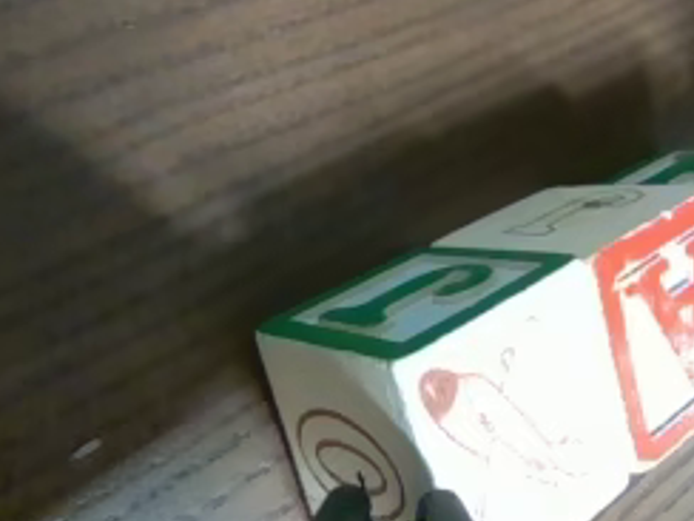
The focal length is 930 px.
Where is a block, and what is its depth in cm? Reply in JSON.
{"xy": [439, 368], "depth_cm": 9.6}
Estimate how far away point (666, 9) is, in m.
0.167
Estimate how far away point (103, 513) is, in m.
0.103
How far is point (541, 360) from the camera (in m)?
0.105
